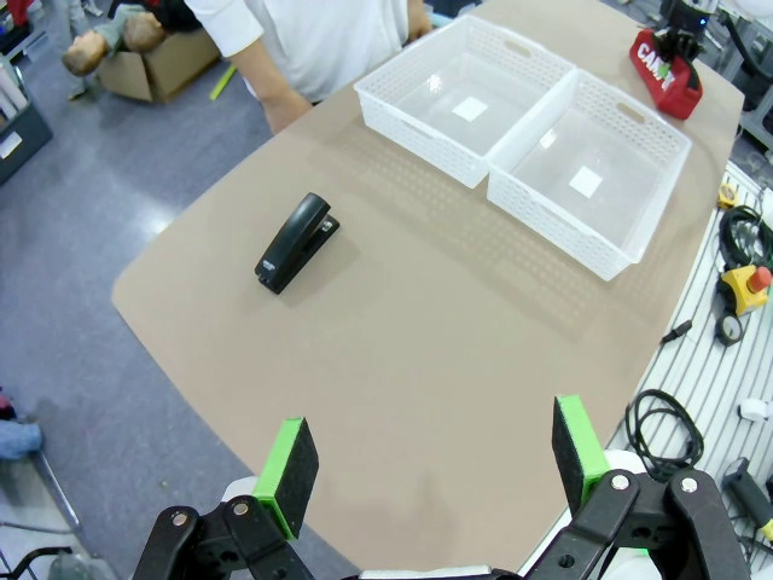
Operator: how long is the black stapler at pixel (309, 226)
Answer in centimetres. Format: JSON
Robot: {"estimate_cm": 11.7}
